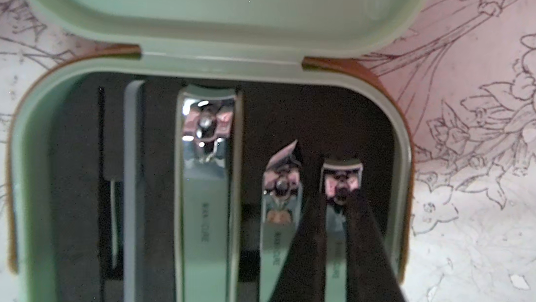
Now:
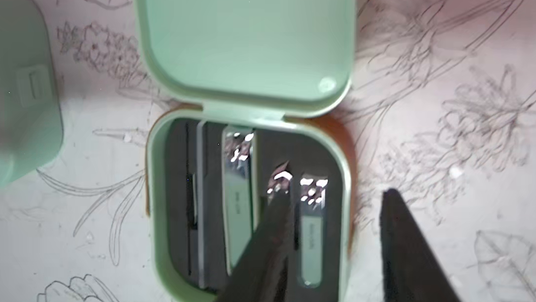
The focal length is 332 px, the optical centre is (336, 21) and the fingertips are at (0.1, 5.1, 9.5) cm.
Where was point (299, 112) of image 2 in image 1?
[331, 50]
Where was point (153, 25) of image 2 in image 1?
out of view
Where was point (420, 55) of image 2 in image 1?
out of view
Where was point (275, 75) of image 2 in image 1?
out of view
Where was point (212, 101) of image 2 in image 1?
[157, 40]
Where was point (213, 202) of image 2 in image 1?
[155, 227]
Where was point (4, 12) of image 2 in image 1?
out of view
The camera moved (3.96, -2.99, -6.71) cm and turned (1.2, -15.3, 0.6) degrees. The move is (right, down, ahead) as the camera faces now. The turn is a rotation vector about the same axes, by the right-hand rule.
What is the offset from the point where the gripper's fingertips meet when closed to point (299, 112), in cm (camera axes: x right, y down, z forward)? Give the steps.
Match in image 1: (331, 50)
Lens distortion: small
Without the rotation = (331, 50) rotated by (-1.2, 15.3, -0.6) degrees = (422, 58)
Shift in x = 422 - 299 = 123 px
Pixels from centre = 422 - 336 = 86 px
Depth = (focal length · move right - pixels from centre · move ahead) / shift = (332 · 3.96 - 86 · (-6.71)) / 123 = (1314.72 - (-577.06)) / 123 = 1891.78 / 123 = 15.4 cm
Right of the camera ≈ -1.7 cm
Down from the camera ≈ 3.9 cm
From the fingertips = (right, down, depth) - fingertips = (-1.7, 3.9, 15.4) - (0.1, 5.1, 9.5) = (-1.8, -1.2, 5.9) cm
Between the fingers? no
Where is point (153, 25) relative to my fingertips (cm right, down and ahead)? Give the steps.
Match in image 1: out of view, so can't triangulate
Depth ≈ 16.7 cm
Right of the camera = (x - centre x) · depth / focal length = (153 - 336) · 16.7 / 332 = -9.2 cm
Down from the camera = (y - centre y) · depth / focal length = (25 - 21) · 16.7 / 332 = 0.2 cm
From the fingertips = (right, down, depth) - fingertips = (-9.2, 0.2, 16.7) - (0.1, 5.1, 9.5) = (-9.3, -4.9, 7.2) cm
Between the fingers? no
